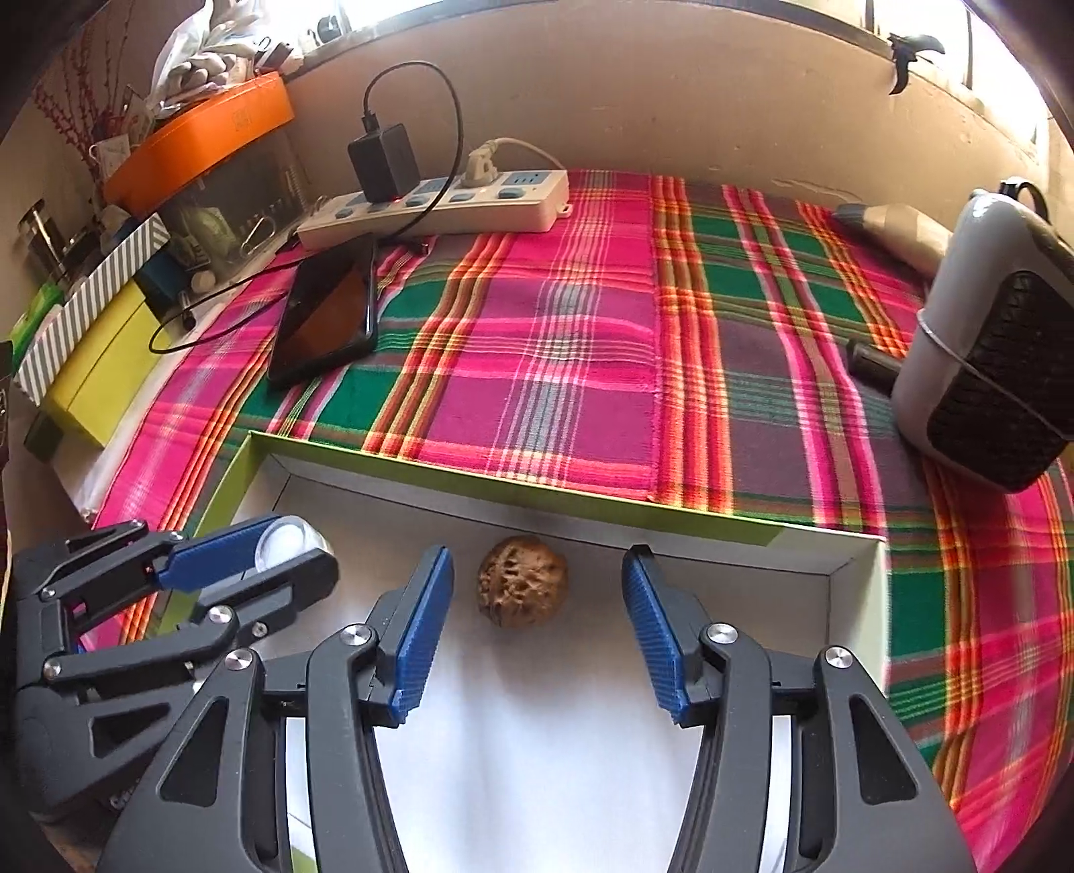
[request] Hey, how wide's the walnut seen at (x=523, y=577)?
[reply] 1.0 inches.
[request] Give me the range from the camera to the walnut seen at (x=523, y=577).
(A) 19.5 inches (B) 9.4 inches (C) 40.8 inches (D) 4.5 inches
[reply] D
